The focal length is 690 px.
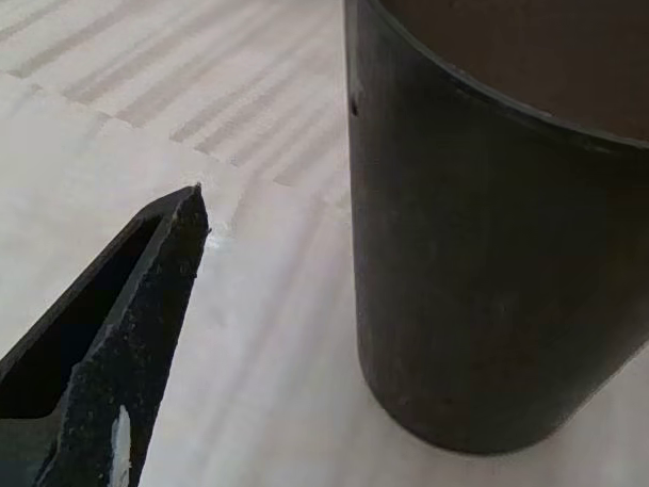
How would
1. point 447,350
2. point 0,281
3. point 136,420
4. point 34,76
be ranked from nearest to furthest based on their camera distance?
1. point 136,420
2. point 447,350
3. point 0,281
4. point 34,76

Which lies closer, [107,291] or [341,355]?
[107,291]

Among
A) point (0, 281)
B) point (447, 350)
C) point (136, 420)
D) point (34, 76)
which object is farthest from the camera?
point (34, 76)

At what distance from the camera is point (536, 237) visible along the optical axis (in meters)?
0.094

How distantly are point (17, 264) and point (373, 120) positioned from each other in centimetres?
15.0

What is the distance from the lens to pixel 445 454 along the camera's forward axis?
0.178 metres

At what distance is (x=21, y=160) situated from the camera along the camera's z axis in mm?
243

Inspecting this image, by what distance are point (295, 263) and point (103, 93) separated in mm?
106

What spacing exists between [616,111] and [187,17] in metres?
0.204

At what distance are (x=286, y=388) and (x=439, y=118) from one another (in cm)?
11.8

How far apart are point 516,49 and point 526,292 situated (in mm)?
56

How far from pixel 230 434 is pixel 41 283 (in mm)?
75

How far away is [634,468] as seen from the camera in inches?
6.82

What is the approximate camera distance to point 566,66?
13.6 centimetres

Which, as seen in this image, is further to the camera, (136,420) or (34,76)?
(34,76)

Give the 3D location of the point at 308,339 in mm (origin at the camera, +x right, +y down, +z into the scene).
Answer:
(-4, 27, 199)

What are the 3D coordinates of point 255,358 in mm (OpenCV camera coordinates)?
(-18, 32, 196)

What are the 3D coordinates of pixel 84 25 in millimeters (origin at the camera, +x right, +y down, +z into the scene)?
(-95, -88, 289)

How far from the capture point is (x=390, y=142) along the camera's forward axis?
0.103 metres

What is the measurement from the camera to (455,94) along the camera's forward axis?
0.273ft

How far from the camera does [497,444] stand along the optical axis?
0.545ft

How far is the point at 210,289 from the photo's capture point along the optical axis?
0.210 m

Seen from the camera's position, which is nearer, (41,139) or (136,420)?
(136,420)
